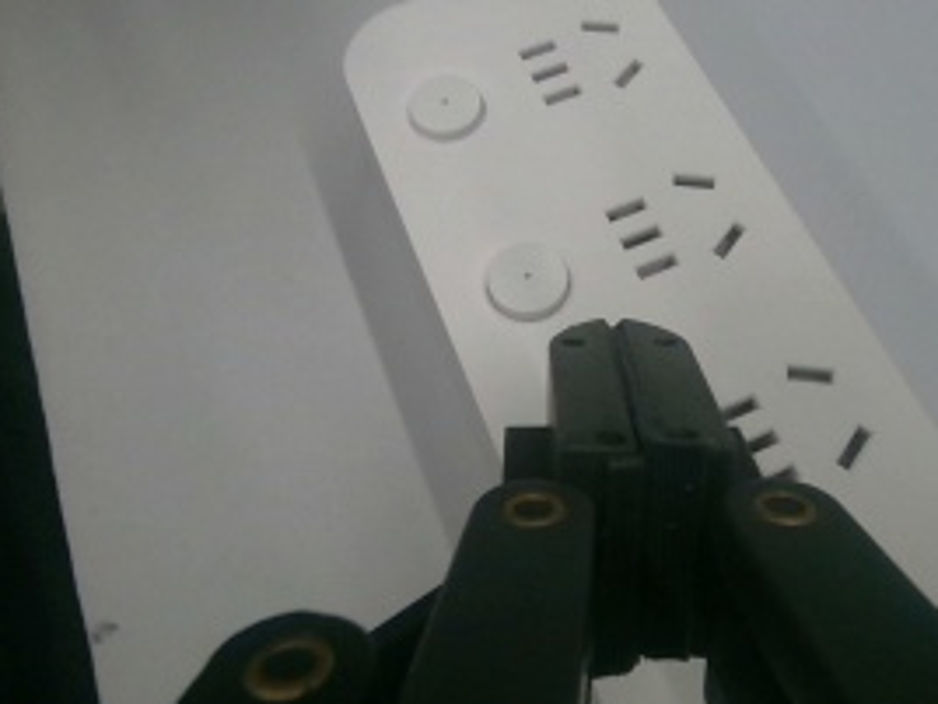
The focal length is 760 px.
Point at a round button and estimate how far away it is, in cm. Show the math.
Location: (530, 281)
Opposite edges: (488, 283), (568, 283)
Size in the image = 568 - 488 = 80 px
True size ≈ 1.4 cm
Distance = focal length · true size / size in the image = 760 · 1.4 / 80 = 13.3 cm
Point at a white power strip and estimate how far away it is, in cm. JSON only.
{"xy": [589, 201], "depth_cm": 14.2}
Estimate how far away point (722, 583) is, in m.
0.068
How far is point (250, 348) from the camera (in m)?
0.167
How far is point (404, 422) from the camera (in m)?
0.159
